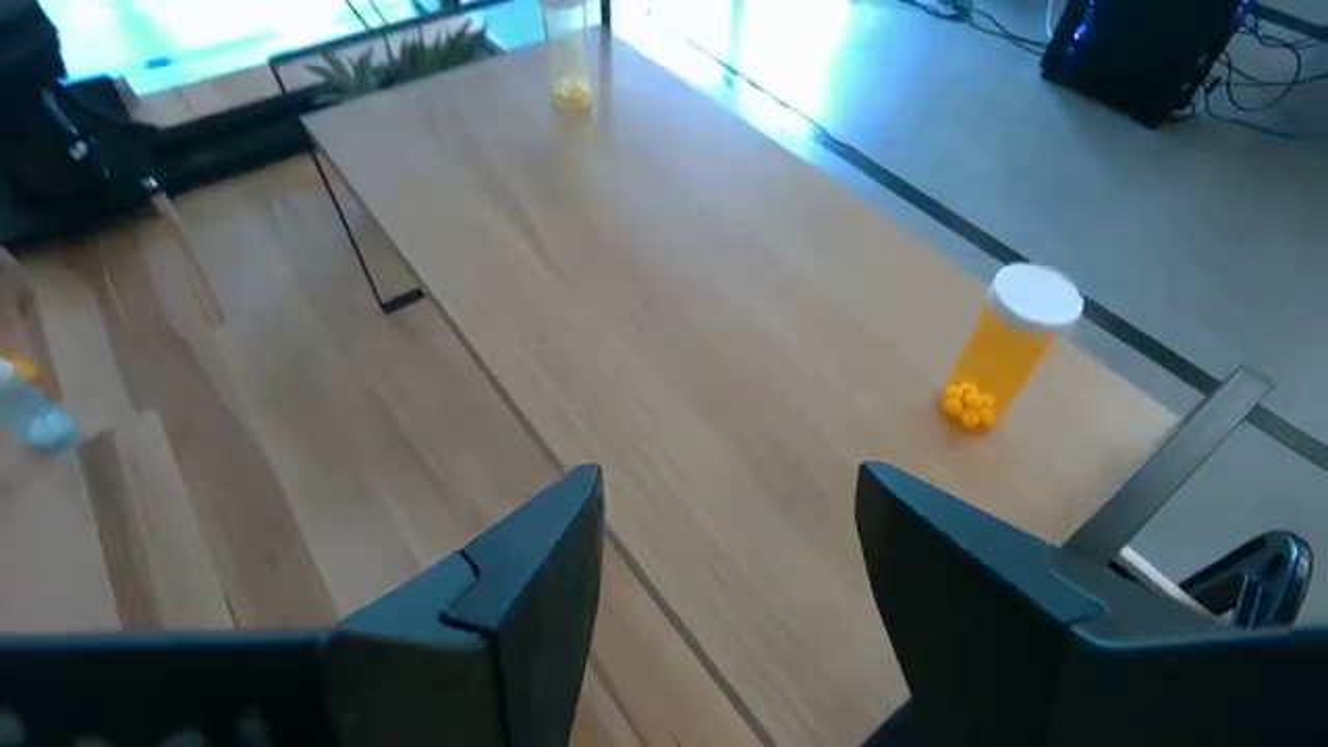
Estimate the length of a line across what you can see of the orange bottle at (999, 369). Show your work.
Physical span ≈ 6.3 cm
Edge pixels: (970, 430), (1050, 268)
Span in the image = √((1050 - 970)² + (430 - 268)²) = 181 px
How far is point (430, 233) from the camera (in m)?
0.306
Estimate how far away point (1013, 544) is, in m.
0.076
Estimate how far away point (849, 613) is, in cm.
20.2
